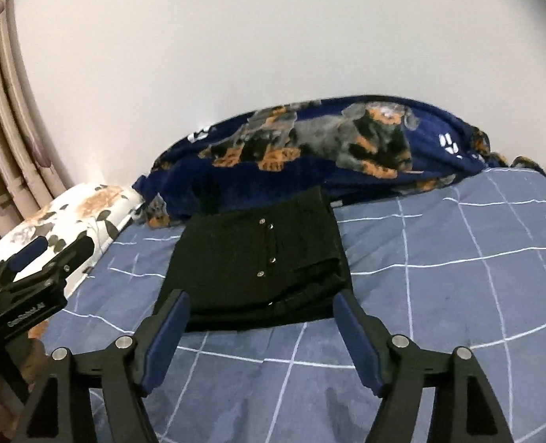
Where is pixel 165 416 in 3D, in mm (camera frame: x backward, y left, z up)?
(-195, 123, -230)

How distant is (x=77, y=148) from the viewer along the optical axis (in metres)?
0.712

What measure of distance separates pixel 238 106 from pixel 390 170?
0.389 metres

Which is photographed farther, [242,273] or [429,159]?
[429,159]

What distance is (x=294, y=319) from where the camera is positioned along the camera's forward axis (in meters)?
0.266

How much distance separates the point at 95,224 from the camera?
558 mm

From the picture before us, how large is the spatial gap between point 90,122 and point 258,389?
0.940 metres

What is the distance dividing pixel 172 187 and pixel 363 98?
469 mm

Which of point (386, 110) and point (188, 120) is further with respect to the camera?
point (188, 120)

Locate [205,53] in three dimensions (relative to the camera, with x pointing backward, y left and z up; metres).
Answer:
(-0.477, 0.160, 0.418)

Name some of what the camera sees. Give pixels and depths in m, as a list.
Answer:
- blue checked sheet (440, 276): 0.251 m
- blue bedsheet (440, 296): 0.231 m
- navy blanket (322, 146): 0.399 m
- dog-print blanket (341, 146): 0.387 m

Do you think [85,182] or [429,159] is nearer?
[429,159]

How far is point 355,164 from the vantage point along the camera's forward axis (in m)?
0.384

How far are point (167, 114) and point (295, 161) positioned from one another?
0.428 meters

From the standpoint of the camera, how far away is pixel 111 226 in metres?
0.589

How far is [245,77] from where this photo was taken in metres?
0.504

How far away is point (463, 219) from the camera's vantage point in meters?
0.307

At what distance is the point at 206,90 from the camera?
539mm
